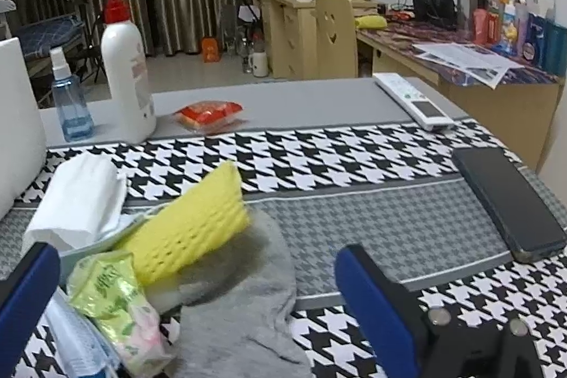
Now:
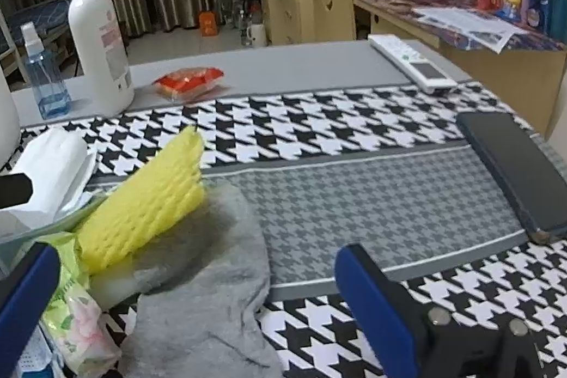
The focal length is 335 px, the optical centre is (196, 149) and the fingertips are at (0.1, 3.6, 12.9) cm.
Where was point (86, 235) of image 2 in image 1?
[134, 253]
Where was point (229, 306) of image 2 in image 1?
[263, 314]
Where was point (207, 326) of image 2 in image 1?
[245, 331]
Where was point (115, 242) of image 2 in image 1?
[166, 259]
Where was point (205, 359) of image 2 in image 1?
[245, 357]
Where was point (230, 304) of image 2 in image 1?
[264, 312]
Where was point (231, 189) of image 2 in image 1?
[263, 215]
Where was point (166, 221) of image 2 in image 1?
[216, 242]
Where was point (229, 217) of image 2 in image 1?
[262, 239]
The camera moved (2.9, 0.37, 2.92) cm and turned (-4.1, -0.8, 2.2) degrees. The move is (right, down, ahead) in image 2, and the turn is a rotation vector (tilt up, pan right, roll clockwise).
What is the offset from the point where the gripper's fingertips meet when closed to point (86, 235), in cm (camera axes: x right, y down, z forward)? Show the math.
In image 1: (134, 253)
Lens distortion: too large to triangulate
Estimated depth ≈ 18.0 cm
Right of the camera ≈ -6.3 cm
Down from the camera ≈ 4.9 cm
From the fingertips = (right, down, depth) - fingertips = (-6.3, 4.9, 18.0) - (0.1, 3.6, 12.9) = (-6.4, 1.3, 5.1) cm
Would closing now pinch that exact spot? no
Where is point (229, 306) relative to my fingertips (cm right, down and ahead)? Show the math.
In image 1: (263, 314)
Lens distortion: too large to triangulate
Estimated depth ≈ 15.5 cm
Right of the camera ≈ 1.7 cm
Down from the camera ≈ 7.9 cm
From the fingertips = (right, down, depth) - fingertips = (1.7, 7.9, 15.5) - (0.1, 3.6, 12.9) = (1.6, 4.3, 2.6) cm
Would closing now pinch that exact spot? no
